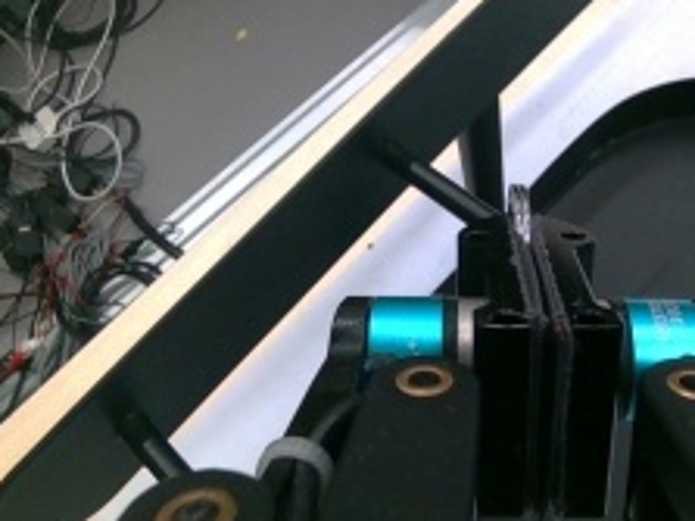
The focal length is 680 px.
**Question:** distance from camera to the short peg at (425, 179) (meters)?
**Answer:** Roughly 0.12 meters from the viewpoint.

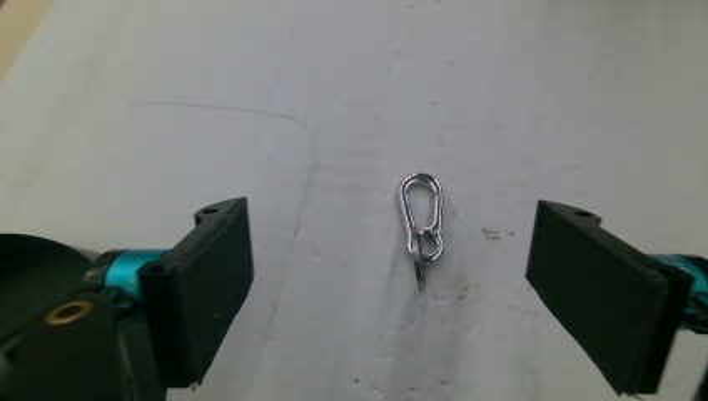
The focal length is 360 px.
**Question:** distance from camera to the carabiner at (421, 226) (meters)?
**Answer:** Roughly 0.19 meters from the viewpoint.

